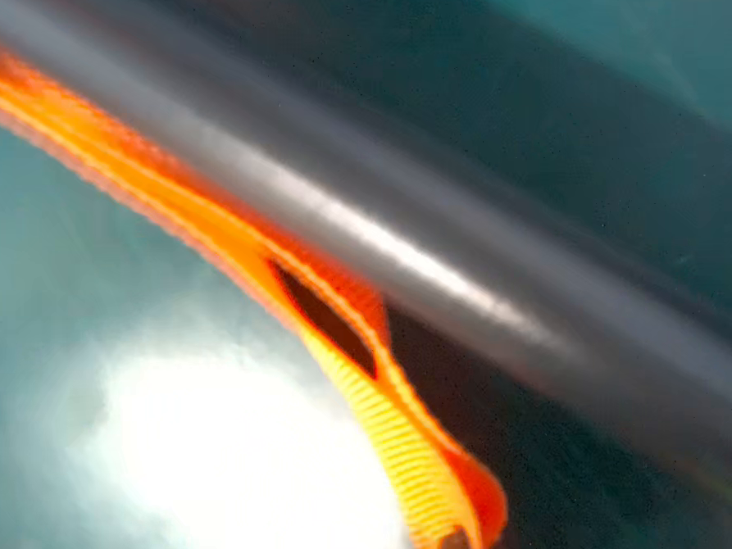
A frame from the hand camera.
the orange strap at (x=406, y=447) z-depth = 9 cm
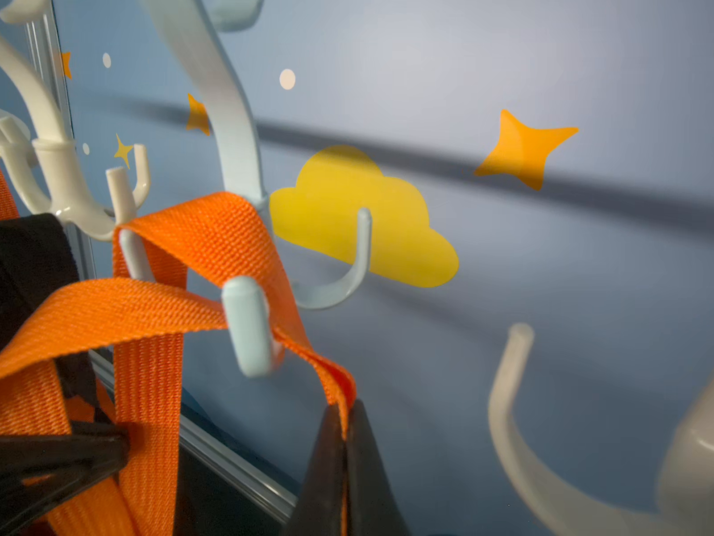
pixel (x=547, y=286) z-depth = 31 cm
